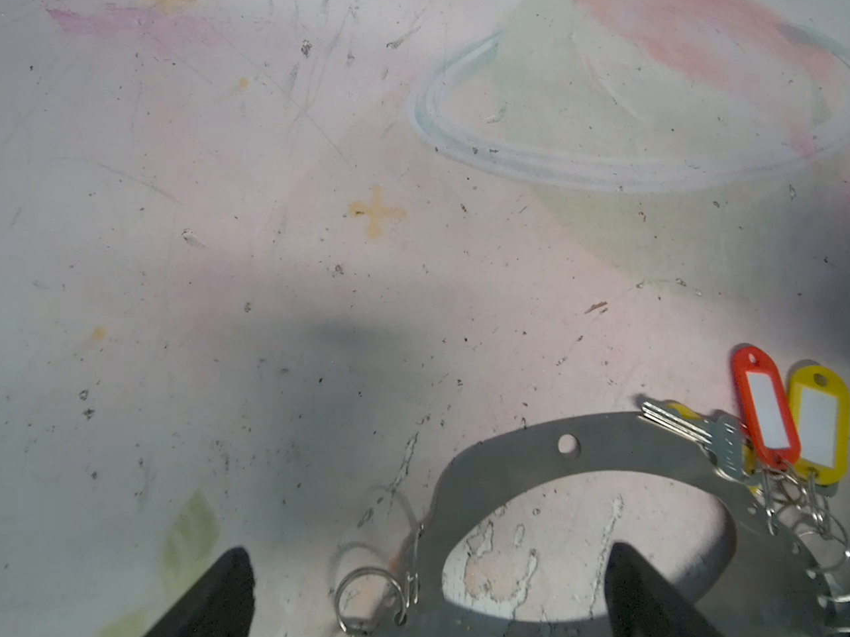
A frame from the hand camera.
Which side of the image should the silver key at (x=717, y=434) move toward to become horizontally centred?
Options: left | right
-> left
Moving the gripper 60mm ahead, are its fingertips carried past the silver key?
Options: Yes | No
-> No
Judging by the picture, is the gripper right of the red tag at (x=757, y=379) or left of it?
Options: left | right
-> left
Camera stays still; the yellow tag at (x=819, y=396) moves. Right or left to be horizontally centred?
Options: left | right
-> left
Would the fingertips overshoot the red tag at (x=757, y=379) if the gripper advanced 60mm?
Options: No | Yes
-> No
